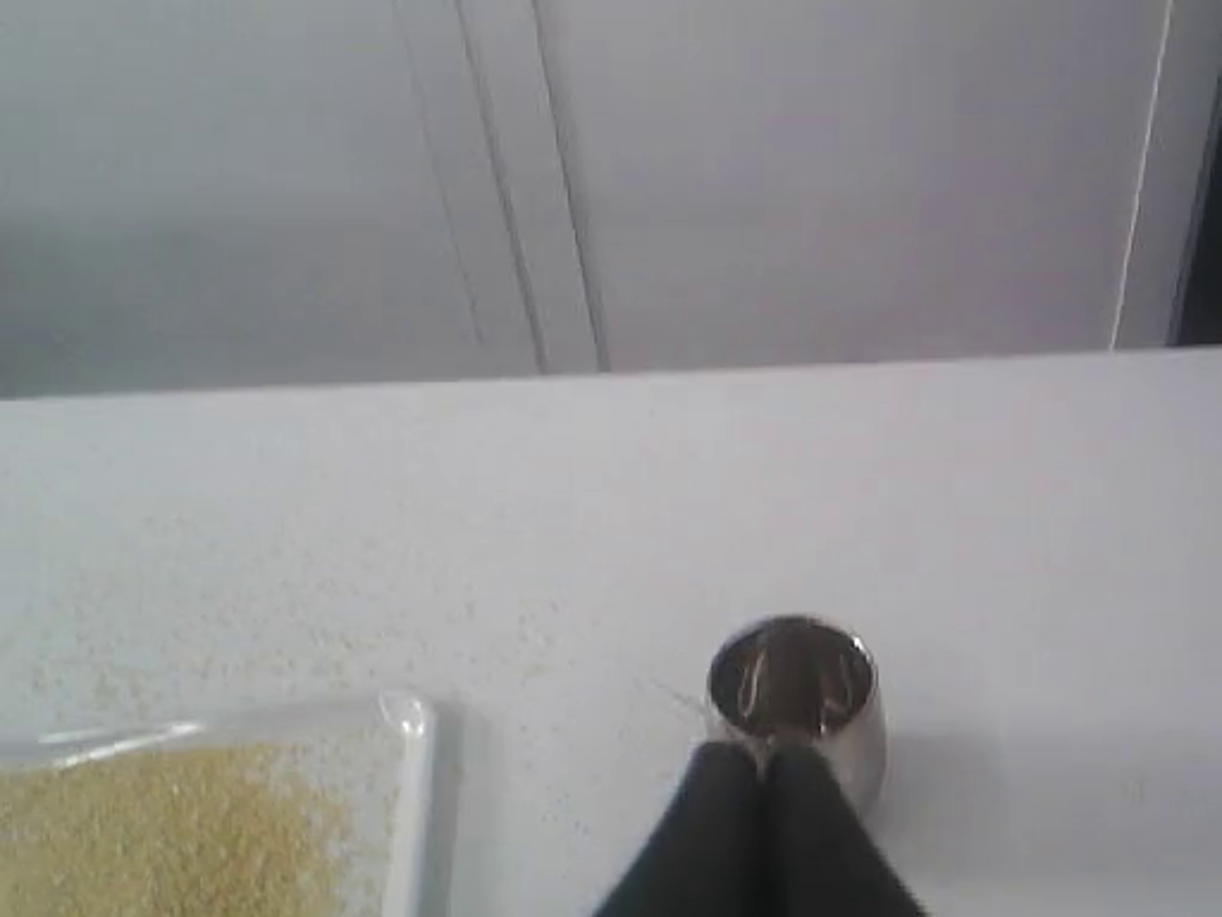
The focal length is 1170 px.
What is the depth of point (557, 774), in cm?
54.1
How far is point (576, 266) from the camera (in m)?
1.112
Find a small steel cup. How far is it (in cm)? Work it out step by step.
Location: (793, 681)
Endpoints: (718, 656), (887, 739)
Span in the image = sqrt((887 - 718)^2 + (739 - 656)^2) = 188 px
True span ≈ 7.6 cm
Depth = focal length * true span / span in the image = 1170 * 7.6 / 188 = 47.3 cm
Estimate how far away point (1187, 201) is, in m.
1.022
